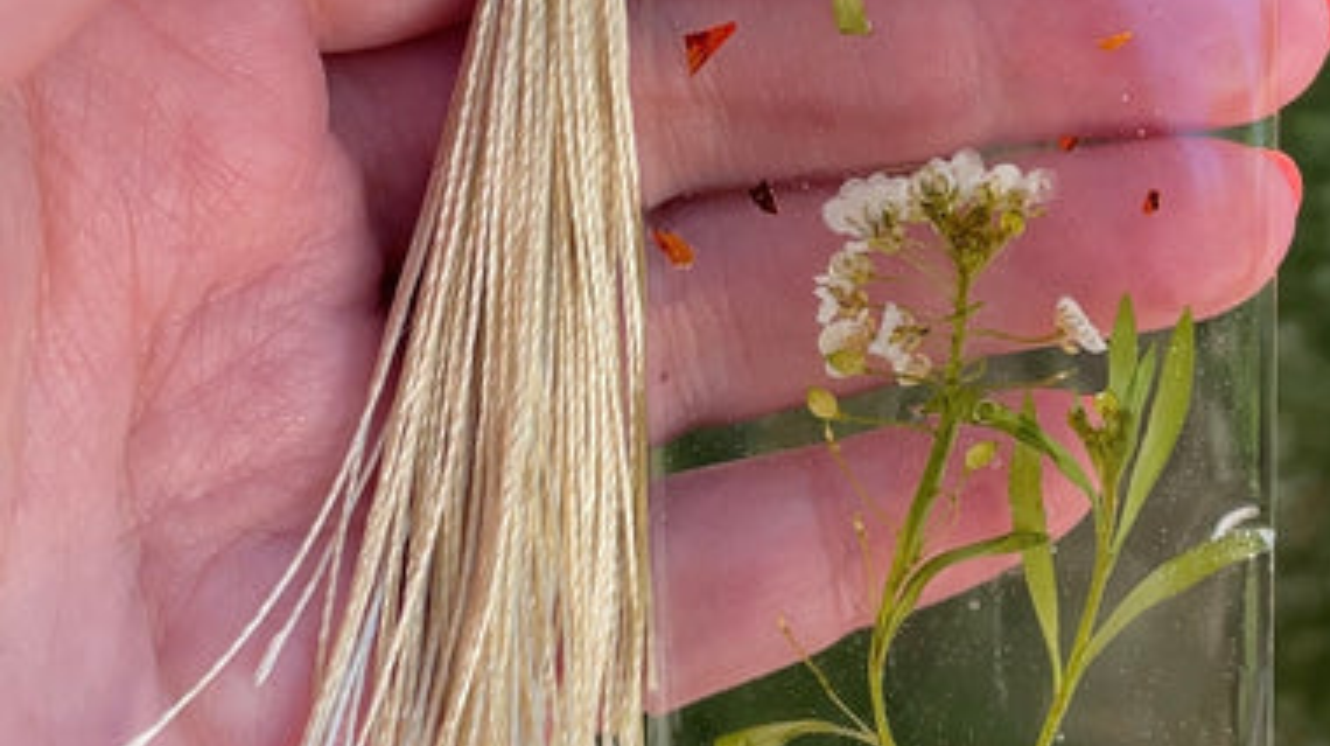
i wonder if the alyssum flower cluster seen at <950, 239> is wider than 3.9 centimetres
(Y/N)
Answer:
N
